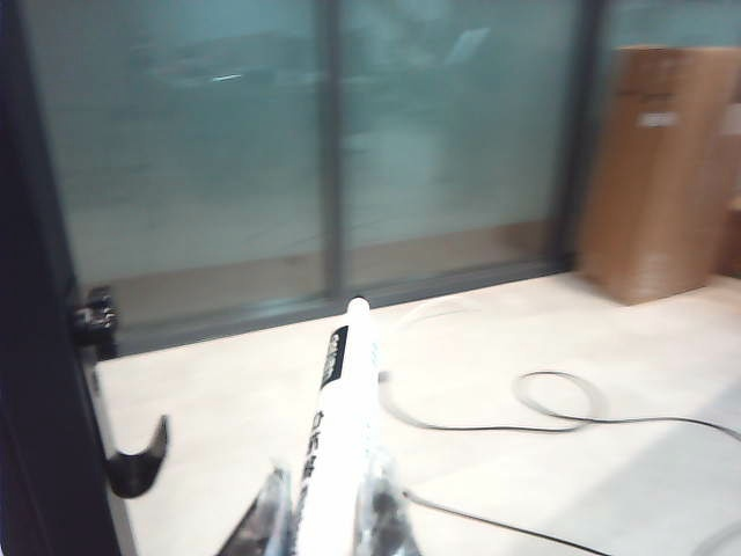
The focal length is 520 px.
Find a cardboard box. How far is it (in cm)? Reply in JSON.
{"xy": [669, 145], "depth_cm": 190.7}
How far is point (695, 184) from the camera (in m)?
2.044
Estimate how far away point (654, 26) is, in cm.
209.7
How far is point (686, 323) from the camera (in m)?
2.068
